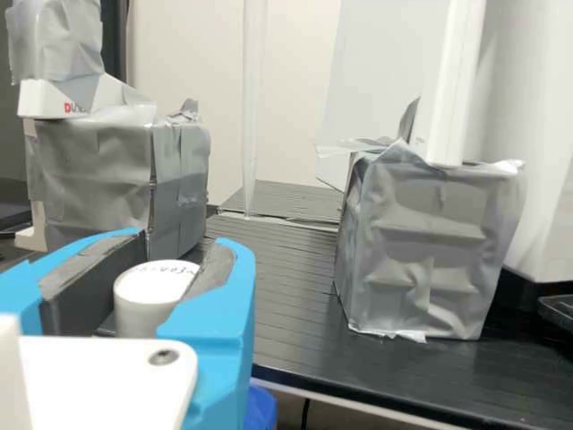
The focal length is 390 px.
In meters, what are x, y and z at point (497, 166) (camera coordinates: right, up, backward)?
(0.127, 0.030, -0.242)

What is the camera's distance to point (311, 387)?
0.213 meters

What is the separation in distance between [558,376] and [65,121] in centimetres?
35.8

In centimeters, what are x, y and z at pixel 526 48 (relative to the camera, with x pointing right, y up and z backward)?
(16.2, 11.4, -27.0)

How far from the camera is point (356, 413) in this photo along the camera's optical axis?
23.6cm

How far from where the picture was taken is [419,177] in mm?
236

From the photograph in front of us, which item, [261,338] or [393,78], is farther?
[393,78]

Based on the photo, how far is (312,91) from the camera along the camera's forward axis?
103.4cm

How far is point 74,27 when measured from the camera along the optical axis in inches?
10.71

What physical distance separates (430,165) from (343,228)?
0.088 metres

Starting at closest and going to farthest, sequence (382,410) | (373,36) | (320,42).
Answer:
(382,410) < (373,36) < (320,42)

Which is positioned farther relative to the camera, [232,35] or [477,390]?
[232,35]

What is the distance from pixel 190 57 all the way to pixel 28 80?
35.07 inches

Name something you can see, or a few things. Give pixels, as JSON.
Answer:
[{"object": "white cap", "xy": [153, 287]}]

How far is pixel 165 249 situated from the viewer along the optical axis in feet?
1.015

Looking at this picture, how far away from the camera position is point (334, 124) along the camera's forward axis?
1.661ft

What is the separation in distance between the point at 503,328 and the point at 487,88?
0.590 ft

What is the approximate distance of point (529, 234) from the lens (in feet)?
0.870
